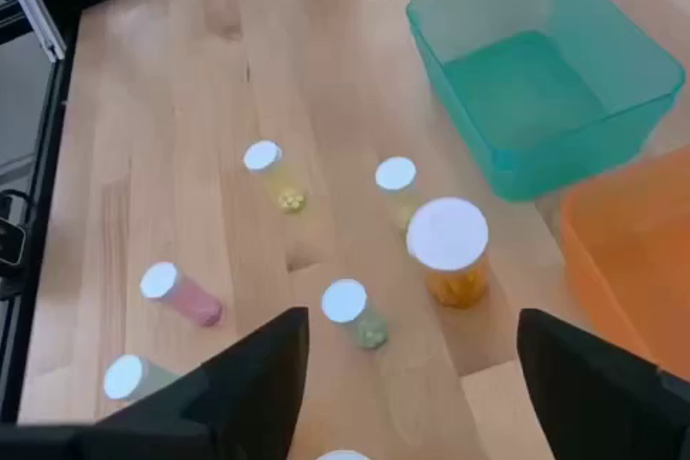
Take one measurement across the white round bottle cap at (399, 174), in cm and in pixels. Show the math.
Actual span ~ 2.5 cm
Edges: (376, 174), (416, 174)
Apparent span = 416 - 376 = 40 px
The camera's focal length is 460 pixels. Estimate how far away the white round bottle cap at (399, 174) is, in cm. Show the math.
Depth = focal length * actual span / apparent span = 460 * 2.5 / 40 = 28.8 cm
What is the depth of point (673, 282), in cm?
27.5
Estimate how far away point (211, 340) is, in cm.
33.3
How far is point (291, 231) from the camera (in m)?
0.363
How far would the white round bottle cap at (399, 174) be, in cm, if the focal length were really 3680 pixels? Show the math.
Depth = focal length * actual span / apparent span = 3680 * 2.5 / 40 = 230.0 cm
